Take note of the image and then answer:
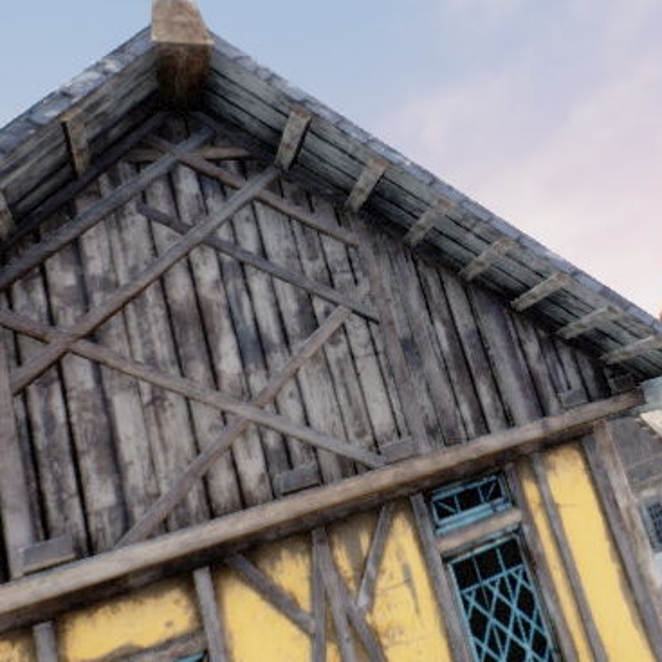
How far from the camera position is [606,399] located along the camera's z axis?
4329mm

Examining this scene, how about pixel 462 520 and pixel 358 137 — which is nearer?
pixel 358 137

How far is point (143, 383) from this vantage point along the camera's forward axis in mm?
3542

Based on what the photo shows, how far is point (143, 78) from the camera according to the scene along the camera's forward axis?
3.60m

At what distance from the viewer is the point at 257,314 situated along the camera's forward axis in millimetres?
3843

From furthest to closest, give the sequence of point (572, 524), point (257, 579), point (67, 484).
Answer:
point (572, 524), point (257, 579), point (67, 484)

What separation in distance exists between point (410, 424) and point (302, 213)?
5.39ft

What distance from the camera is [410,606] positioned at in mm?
3777

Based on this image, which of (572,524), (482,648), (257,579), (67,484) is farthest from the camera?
(572,524)

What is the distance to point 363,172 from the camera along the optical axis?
380cm

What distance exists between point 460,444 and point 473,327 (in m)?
0.91

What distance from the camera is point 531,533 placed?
13.5 feet

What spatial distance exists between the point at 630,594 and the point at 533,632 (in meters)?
0.95

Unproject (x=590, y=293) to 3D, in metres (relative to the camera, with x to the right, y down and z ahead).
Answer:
(1.85, -0.27, 3.86)

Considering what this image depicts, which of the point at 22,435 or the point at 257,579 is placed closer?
the point at 22,435

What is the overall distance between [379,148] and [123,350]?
197 cm

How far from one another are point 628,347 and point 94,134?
387 cm

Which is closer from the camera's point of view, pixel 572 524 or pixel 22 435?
pixel 22 435

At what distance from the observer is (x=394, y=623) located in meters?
3.72

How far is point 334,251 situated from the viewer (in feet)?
13.6

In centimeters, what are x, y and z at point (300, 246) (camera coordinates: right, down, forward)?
(-18, -59, 408)

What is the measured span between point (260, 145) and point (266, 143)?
6 cm

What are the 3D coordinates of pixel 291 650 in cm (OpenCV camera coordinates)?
(-21, 191, 353)
